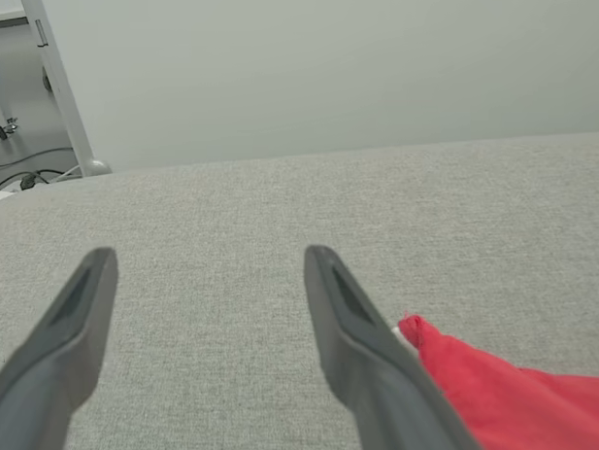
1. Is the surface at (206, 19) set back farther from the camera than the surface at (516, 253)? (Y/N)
Y
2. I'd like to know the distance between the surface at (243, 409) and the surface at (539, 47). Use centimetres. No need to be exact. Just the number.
56
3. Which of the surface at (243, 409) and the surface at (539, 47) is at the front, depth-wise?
surface at (243, 409)
